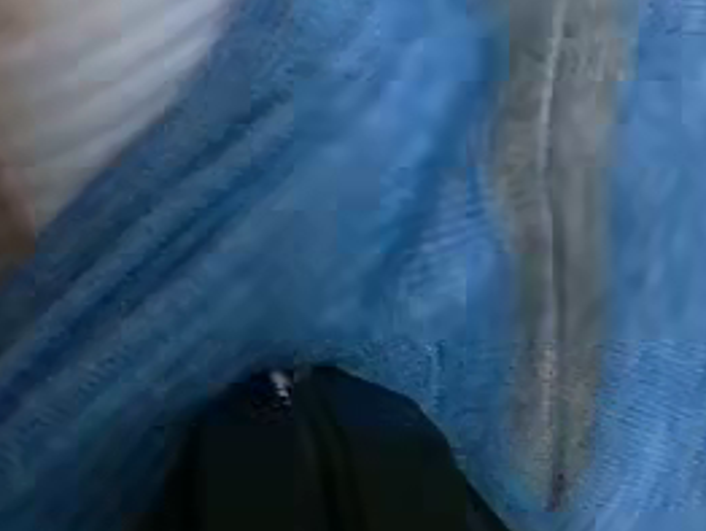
- depth of the point at x=330, y=349
[1] 9.2 centimetres
[2] 5.4 centimetres
[3] 1.9 centimetres
[4] 3.2 centimetres
- [1]
- Can you measure the point at x=238, y=71 to the point at x=179, y=252?
[1] 1.8 centimetres
[2] 3.1 centimetres
- [1]
- Find the distance between the point at x=238, y=71 and the camera.
[1] 9.3 centimetres
[2] 5.6 centimetres
- [1]
